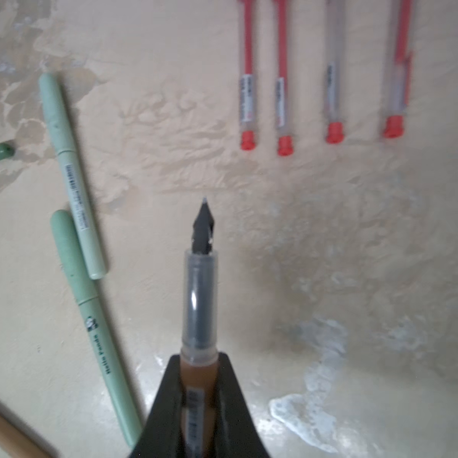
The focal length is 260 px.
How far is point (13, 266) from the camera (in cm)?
18.7
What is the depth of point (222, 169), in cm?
15.1
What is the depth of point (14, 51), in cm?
20.5
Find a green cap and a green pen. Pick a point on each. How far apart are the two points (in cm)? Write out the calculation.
Green cap: pixel (81, 282), depth ≈ 15.8 cm
Green pen: pixel (63, 224), depth ≈ 16.4 cm
Gap across the image ≈ 3.6 cm
Depth gap = 16.4 - 15.8 = 0.6 cm
Straight-line distance = √(gap across the image² + depth gap²) = √(3.6² + 0.6²) = 3.6 cm
